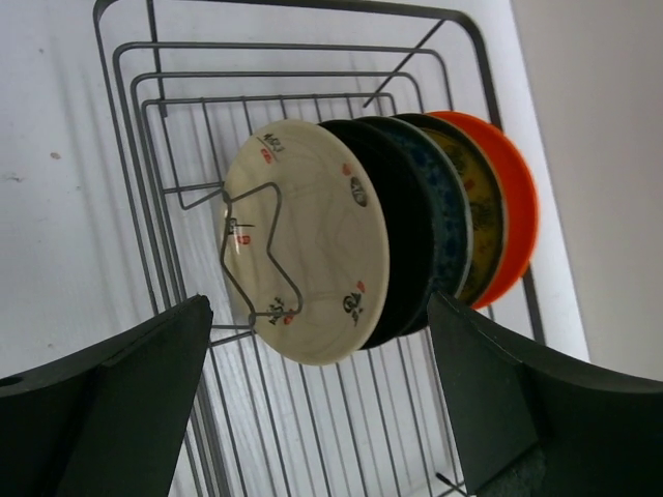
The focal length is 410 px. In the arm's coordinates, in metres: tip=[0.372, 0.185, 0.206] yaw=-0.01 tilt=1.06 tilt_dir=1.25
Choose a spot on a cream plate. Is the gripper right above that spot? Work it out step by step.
Cream plate: pixel (329, 243)
Spot straight below the gripper: (213, 302)
Offset right in the picture ≈ 0.043 m
Offset up in the picture ≈ 0.032 m
Picture right, in the arm's axes = (cos(yaw), sin(yaw)) = (cos(-0.01), sin(-0.01)) = (1.000, -0.010)
Picture up, in the arm's axes = (-sin(yaw), cos(yaw)) = (0.010, 1.000)
Move = offset right × picture right + offset up × picture up = 0.043 × (1.000, -0.010) + 0.032 × (0.010, 1.000) = (0.043, 0.032) m
New position = tip + move = (0.372, 0.185) + (0.043, 0.032) = (0.415, 0.217) m
Length of the move = √(0.043² + 0.032²) = 0.054 m
Lined up (within 0.02 m)? 0.054 ≥ 0.02, so no
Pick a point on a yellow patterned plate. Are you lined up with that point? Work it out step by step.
Yellow patterned plate: pixel (482, 186)
Spot straight below the gripper: (213, 302)
Offset right in the picture ≈ 0.136 m
Offset up in the picture ≈ 0.070 m
Picture right, in the arm's axes = (cos(yaw), sin(yaw)) = (cos(-0.01), sin(-0.01)) = (1.000, -0.010)
Picture up, in the arm's axes = (-sin(yaw), cos(yaw)) = (0.010, 1.000)
Move = offset right × picture right + offset up × picture up = 0.136 × (1.000, -0.010) + 0.070 × (0.010, 1.000) = (0.137, 0.069) m
New position = tip + move = (0.372, 0.185) + (0.137, 0.069) = (0.509, 0.254) m
Length of the move = √(0.137² + 0.069²) = 0.153 m
Lined up (within 0.02 m)? 0.153 ≥ 0.02, so no
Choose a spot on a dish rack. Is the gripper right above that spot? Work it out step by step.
Dish rack: pixel (355, 427)
Spot straight below the gripper: (213, 302)
Offset right in the picture ≈ 0.122 m
Offset up in the picture ≈ -0.110 m
Picture right, in the arm's axes = (cos(yaw), sin(yaw)) = (cos(-0.01), sin(-0.01)) = (1.000, -0.010)
Picture up, in the arm's axes = (-sin(yaw), cos(yaw)) = (0.010, 1.000)
Move = offset right × picture right + offset up × picture up = 0.122 × (1.000, -0.010) + (-0.110) × (0.010, 1.000) = (0.121, -0.111) m
New position = tip + move = (0.372, 0.185) + (0.121, -0.111) = (0.493, 0.074) m
Length of the move = √(0.121² + (-0.111)²) = 0.164 m
Lined up (within 0.02 m)? 0.164 ≥ 0.02, so no
